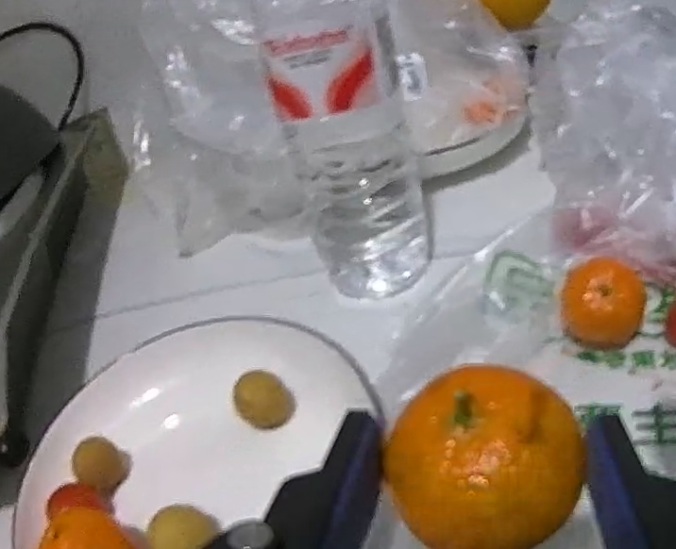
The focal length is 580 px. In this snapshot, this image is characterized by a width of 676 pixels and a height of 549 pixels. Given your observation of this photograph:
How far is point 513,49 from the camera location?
1.256 ft

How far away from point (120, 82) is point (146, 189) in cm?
26.8

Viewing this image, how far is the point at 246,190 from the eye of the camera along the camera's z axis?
39.6 centimetres

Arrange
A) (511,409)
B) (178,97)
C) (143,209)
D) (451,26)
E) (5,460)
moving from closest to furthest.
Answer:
(511,409) → (5,460) → (178,97) → (451,26) → (143,209)

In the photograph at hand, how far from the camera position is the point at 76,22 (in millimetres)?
529

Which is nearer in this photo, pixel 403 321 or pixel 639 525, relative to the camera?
pixel 639 525

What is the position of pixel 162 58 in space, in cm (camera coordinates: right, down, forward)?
(-12.3, -14.1, 35.7)

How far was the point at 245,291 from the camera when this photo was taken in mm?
367

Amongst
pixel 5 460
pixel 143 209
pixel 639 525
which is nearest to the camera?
pixel 639 525

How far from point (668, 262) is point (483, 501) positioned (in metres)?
0.209

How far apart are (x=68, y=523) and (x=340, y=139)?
20.6 cm

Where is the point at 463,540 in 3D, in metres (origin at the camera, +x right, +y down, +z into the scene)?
(0.023, 0.053, 0.104)

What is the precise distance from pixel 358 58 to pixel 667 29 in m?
0.159

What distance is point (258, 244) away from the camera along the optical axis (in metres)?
0.408

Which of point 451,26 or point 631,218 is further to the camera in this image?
point 451,26

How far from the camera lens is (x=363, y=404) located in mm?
226

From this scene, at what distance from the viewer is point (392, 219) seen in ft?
0.996

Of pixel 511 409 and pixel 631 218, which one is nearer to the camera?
pixel 511 409

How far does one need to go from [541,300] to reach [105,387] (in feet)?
0.740

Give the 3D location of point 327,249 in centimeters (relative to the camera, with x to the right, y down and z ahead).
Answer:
(-0.6, -1.4, 31.5)

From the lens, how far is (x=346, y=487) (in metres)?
0.096

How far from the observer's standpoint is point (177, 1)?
1.021ft

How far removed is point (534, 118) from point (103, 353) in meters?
0.339
